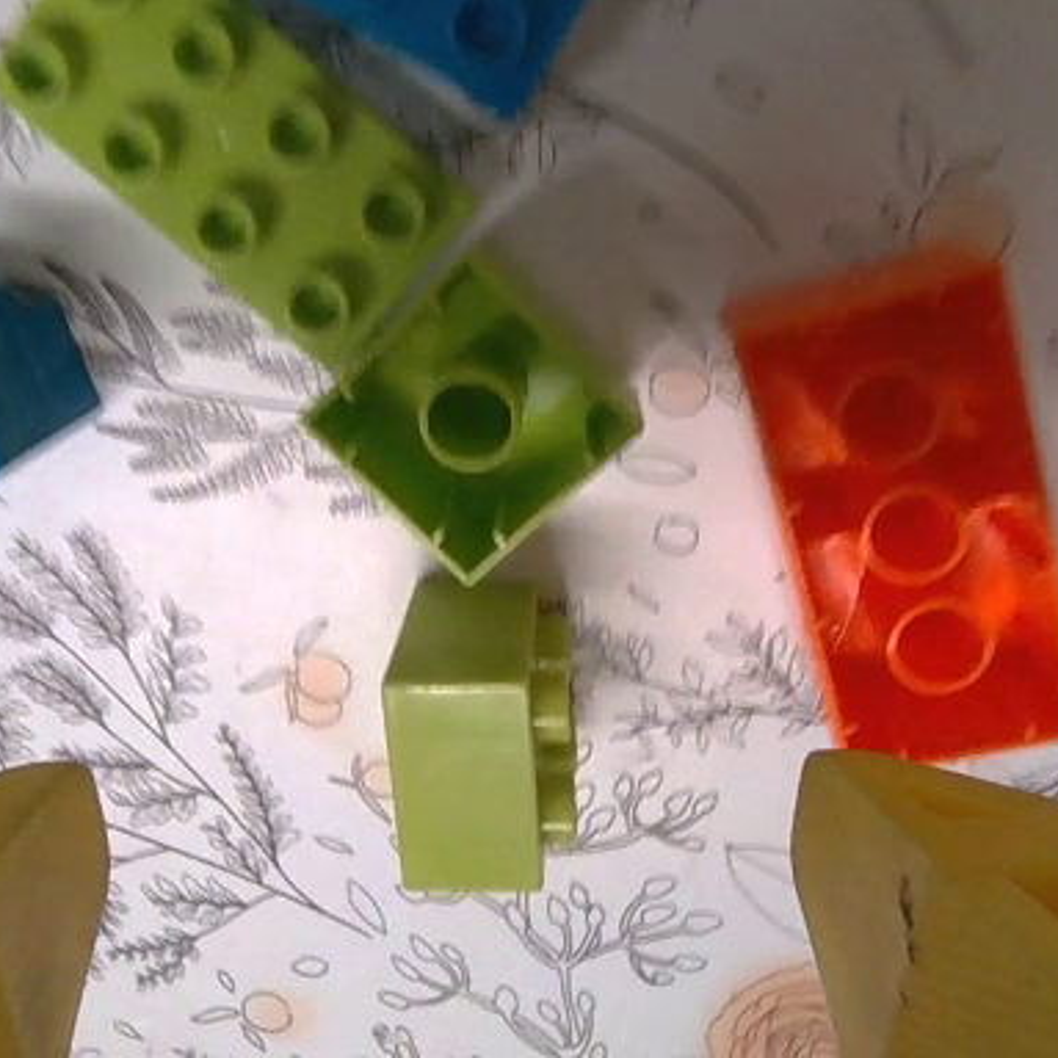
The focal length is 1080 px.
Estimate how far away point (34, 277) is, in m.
0.164
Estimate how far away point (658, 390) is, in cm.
15.5
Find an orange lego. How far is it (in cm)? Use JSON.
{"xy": [879, 368], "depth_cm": 12.9}
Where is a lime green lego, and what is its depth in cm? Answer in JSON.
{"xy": [142, 64], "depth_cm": 14.3}
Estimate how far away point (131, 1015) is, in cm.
19.7
